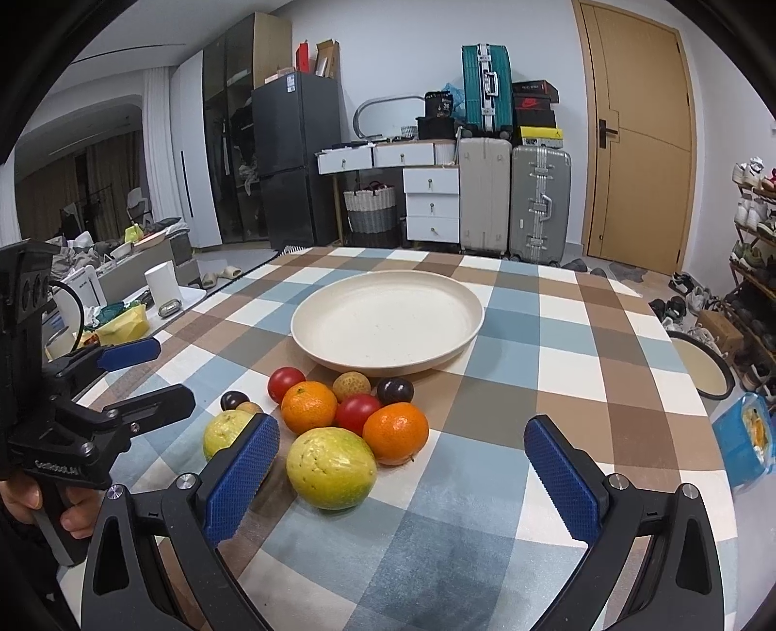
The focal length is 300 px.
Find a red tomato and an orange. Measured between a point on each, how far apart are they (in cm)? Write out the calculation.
Red tomato: at (286, 377), depth ≈ 22.5 cm
Orange: at (394, 435), depth ≈ 16.9 cm
Difference across the image ≈ 9.2 cm
Depth difference = 22.5 - 16.9 = 5.6 cm
Distance = √(difference across the image² + depth difference²) = √(9.2² + 5.6²) = 10.8 cm
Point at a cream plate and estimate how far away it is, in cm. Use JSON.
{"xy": [389, 323], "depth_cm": 33.9}
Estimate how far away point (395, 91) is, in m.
2.298
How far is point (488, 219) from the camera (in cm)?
221.3
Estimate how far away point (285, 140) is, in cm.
217.9
